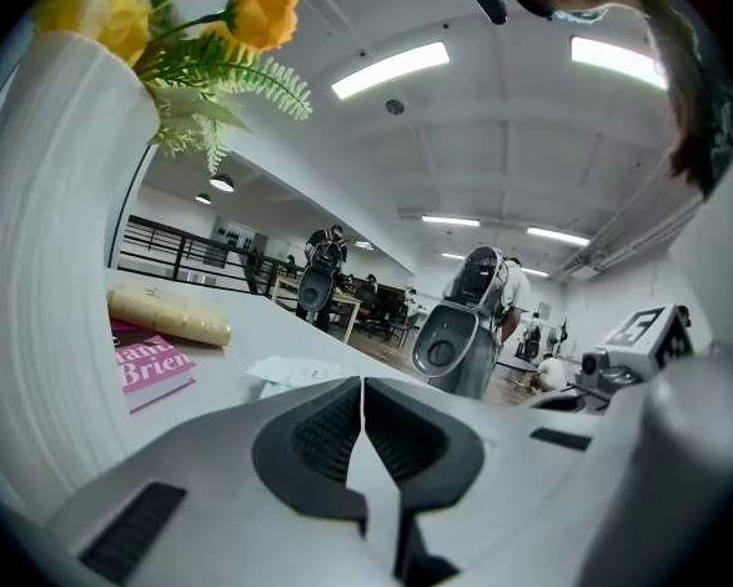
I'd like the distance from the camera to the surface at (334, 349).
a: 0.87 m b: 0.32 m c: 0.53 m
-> c
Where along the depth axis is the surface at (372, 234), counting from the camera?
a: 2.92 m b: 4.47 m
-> b
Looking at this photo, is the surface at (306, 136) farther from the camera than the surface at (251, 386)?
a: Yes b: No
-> a
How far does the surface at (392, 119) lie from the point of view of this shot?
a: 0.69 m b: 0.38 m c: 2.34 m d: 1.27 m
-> c
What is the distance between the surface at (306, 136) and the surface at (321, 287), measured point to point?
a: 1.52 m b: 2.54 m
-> b
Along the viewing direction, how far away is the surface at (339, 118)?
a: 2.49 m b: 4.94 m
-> a
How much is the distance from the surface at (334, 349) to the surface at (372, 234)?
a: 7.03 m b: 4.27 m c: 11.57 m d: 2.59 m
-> b
